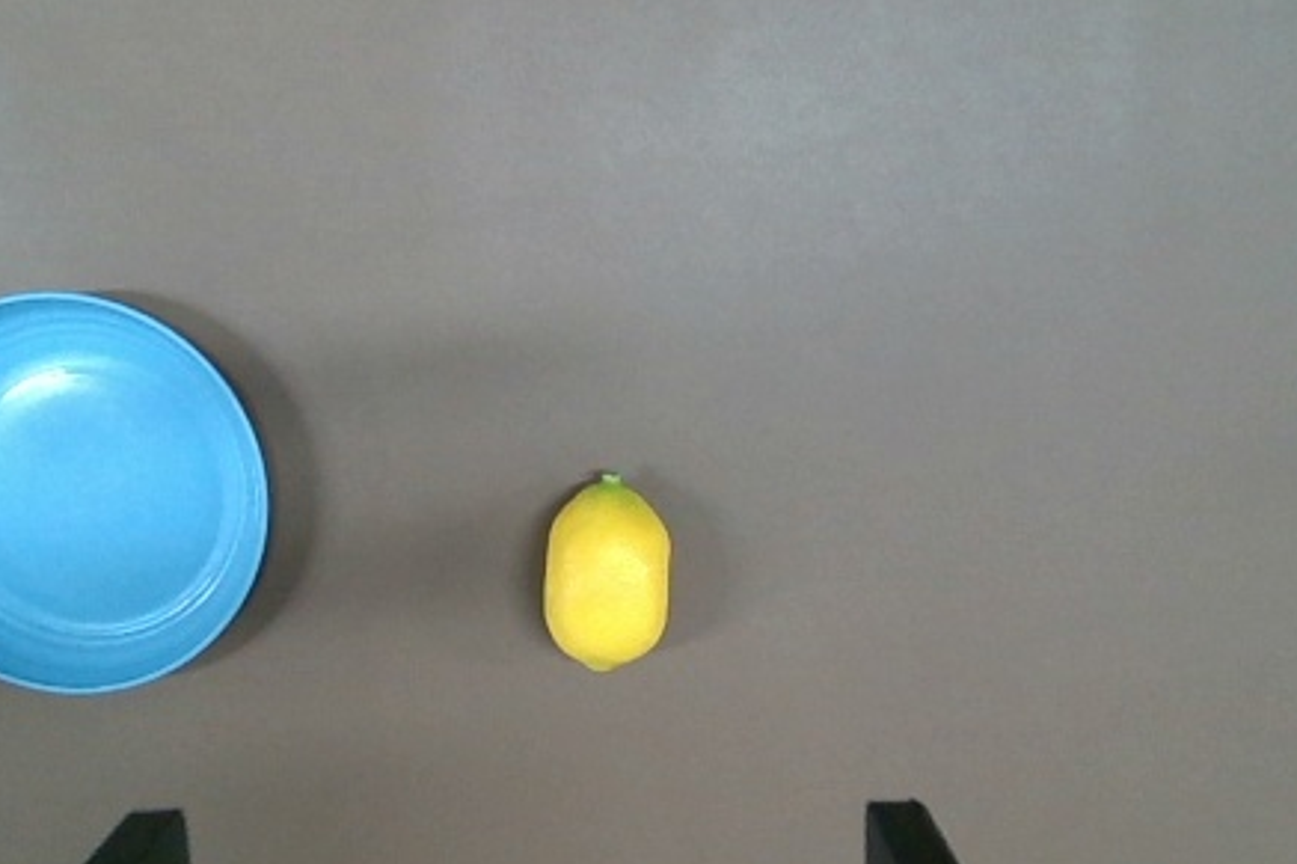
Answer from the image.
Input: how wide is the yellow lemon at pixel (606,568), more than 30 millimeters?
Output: Yes.
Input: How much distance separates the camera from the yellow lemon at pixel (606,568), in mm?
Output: Approximately 519 millimeters.
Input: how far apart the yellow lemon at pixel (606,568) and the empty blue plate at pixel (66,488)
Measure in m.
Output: Approximately 0.276 meters.
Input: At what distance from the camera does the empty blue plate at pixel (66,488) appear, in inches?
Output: Approximately 22.5 inches.
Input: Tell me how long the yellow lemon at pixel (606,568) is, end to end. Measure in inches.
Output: Approximately 3.6 inches.
